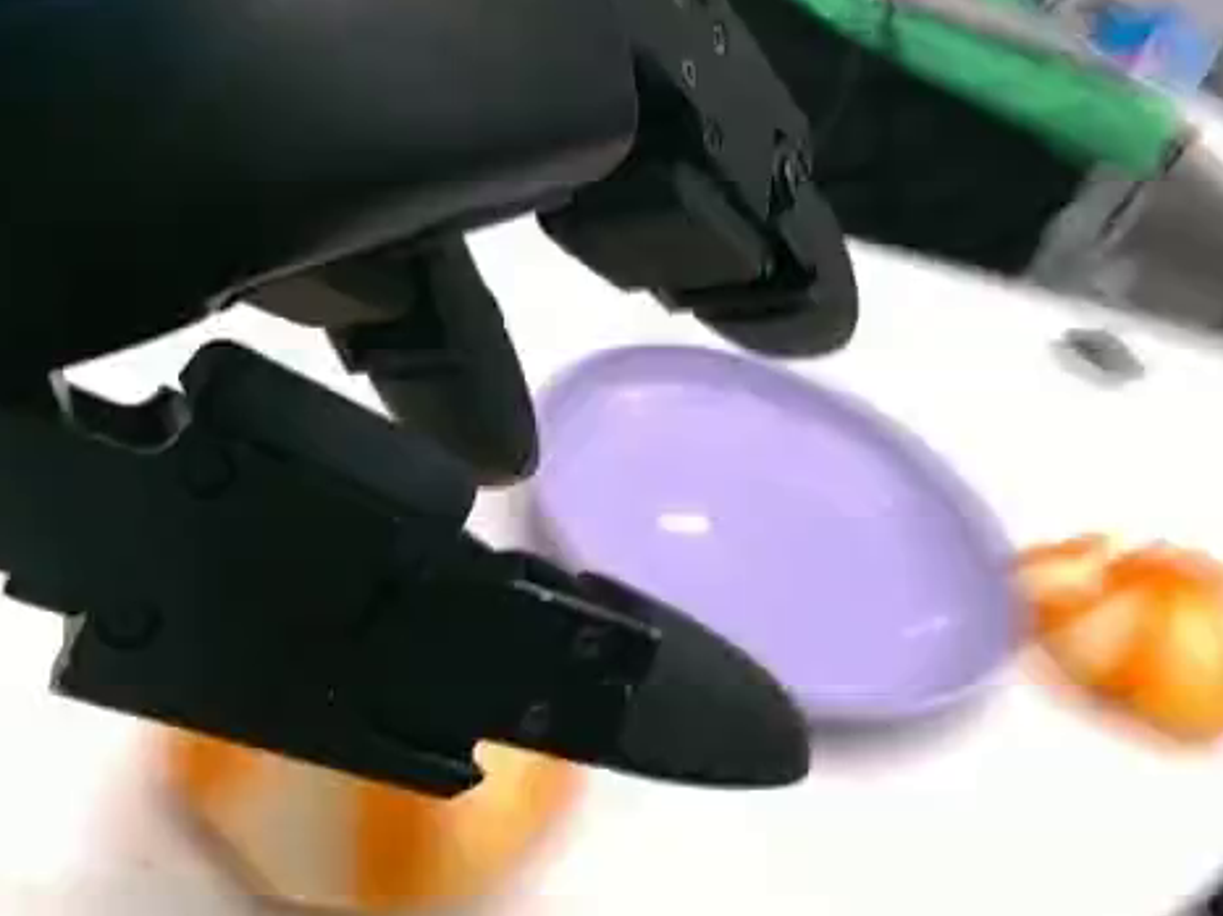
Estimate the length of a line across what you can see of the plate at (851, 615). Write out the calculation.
Physical span ~ 19.5 cm
Edges: (552, 378), (1001, 665)
Span in pixels = sqrt((1001 - 552)**2 + (665 - 378)**2) = 533 px
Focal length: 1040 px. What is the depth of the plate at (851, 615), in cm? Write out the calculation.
Depth = focal length * physical span / span in pixels = 1040 * 19.5 / 533 = 38.0 cm
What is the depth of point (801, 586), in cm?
39.5
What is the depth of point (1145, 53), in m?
1.234
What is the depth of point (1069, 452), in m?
0.572
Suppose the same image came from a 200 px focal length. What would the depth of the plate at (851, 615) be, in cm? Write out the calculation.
Depth = focal length * physical span / span in pixels = 200 * 19.5 / 533 = 7.3 cm
